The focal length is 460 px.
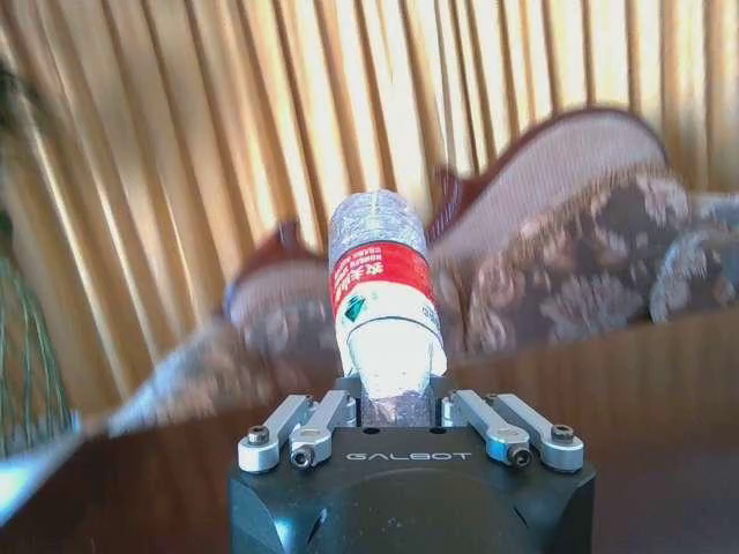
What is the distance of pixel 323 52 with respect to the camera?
76.90 inches

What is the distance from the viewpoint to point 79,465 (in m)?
0.405

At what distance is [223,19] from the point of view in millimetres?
1902

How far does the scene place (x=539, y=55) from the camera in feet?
6.716

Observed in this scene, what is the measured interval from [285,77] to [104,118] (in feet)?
2.644

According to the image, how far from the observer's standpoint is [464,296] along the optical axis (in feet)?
4.771

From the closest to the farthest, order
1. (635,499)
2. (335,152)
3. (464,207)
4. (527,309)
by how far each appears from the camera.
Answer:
(635,499) < (527,309) < (464,207) < (335,152)

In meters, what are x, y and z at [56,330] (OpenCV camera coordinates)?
(-1.486, 0.225, 2.123)

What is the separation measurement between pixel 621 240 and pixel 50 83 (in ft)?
7.522

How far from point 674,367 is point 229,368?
1.101 metres

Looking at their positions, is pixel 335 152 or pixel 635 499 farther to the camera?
pixel 335 152

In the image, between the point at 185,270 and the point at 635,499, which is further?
the point at 185,270

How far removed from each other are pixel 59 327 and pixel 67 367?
0.666ft

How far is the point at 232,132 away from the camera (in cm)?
201.5

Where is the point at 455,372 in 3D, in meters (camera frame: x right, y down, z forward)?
(0.083, 0.088, 0.450)

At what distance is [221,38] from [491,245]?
1436 millimetres

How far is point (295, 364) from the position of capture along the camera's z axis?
1345 millimetres

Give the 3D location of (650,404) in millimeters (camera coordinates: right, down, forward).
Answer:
(210, 92, 339)

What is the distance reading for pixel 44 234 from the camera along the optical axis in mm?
2043

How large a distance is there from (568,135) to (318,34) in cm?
113.0

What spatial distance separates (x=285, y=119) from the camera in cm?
200.9

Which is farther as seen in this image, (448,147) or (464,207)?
(448,147)

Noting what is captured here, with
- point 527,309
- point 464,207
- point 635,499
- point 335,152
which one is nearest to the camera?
point 635,499
